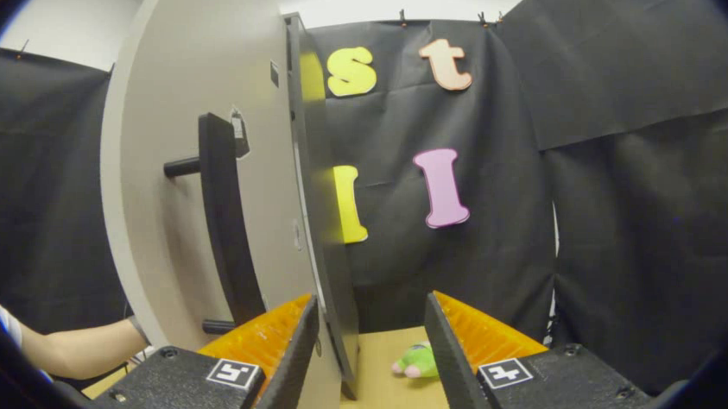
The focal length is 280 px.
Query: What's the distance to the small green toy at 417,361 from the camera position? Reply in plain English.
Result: The estimated depth of the small green toy at 417,361 from the camera is 52.3 centimetres.
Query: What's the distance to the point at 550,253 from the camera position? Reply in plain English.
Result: The estimated depth of the point at 550,253 from the camera is 84.1 centimetres.
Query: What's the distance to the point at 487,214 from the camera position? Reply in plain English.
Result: The estimated depth of the point at 487,214 from the camera is 88.0 centimetres.
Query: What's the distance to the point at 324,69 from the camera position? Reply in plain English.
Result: The estimated depth of the point at 324,69 from the camera is 95.6 centimetres.
